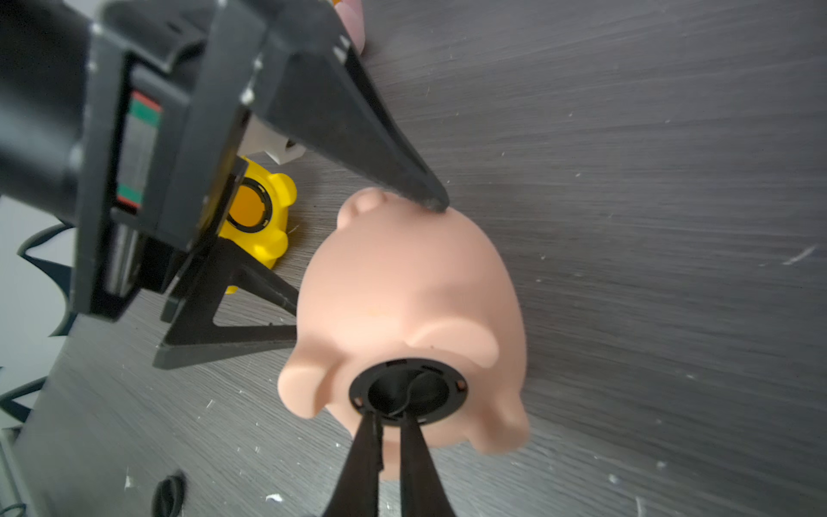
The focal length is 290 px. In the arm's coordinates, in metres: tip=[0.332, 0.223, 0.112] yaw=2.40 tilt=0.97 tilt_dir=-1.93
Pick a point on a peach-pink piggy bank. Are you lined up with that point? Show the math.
Peach-pink piggy bank: pixel (409, 293)
Spot straight below the gripper: (427, 421)
Gap right in the image ≈ 0.012 m (measured in the arm's xy plane; from this camera angle, the point appears left of the landing spot)
Gap up in the image ≈ 0.036 m
Image right, in the arm's axes = (cos(yaw), sin(yaw)) = (cos(2.40), sin(2.40)) = (-0.737, 0.675)
Image up, in the arm's axes = (-sin(yaw), cos(yaw)) = (-0.675, -0.737)
Move = gap right · image right + gap up · image up = 0.012 · (-0.737, 0.675) + 0.036 · (-0.675, -0.737) = (-0.033, -0.018) m
New position = tip + move = (0.332, 0.223) + (-0.033, -0.018) = (0.299, 0.205) m
Length of the move = √((-0.033)² + (-0.018)²) = 0.038 m
Lined up (within 0.02 m)? 0.038 ≥ 0.02, so no
